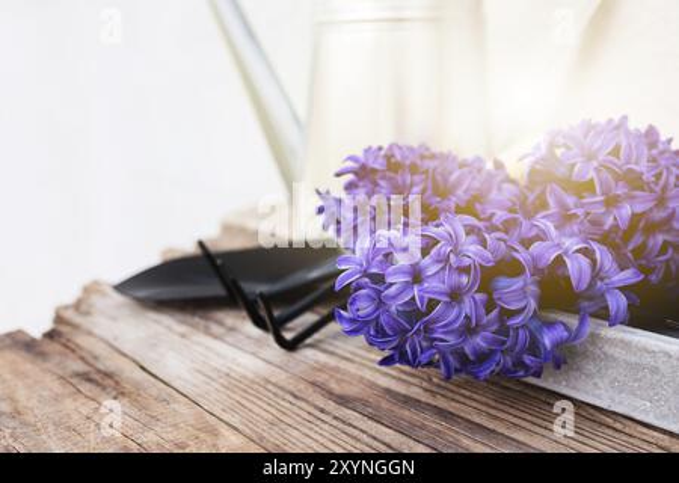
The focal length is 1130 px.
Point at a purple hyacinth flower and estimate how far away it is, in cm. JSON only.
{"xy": [608, 286], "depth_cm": 59.9}
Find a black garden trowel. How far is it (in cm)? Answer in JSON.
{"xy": [248, 284], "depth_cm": 81.8}
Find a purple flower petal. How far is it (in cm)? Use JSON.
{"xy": [578, 270], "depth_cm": 59.2}
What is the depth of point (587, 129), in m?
0.649
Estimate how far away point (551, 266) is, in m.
0.617
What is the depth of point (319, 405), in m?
0.650
